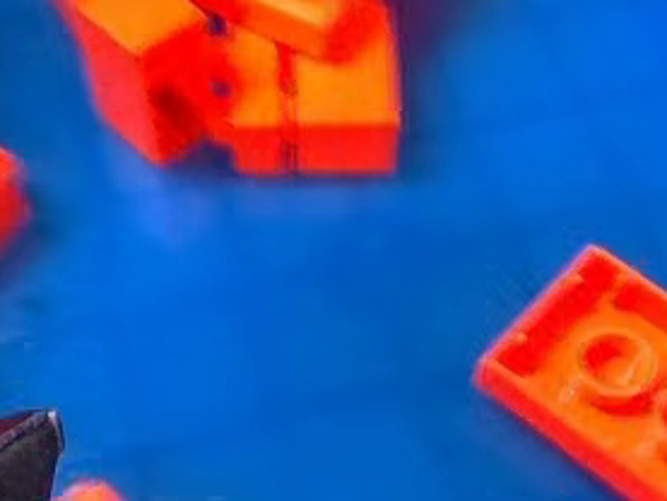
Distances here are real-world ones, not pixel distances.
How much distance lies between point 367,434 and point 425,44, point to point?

3.6 inches

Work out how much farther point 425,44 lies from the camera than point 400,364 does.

1.7 inches

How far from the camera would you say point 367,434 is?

6.2 inches

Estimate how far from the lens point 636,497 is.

5.8 inches

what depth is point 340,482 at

6.0 inches

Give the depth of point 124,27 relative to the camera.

6.6 inches

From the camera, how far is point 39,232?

6.9 inches

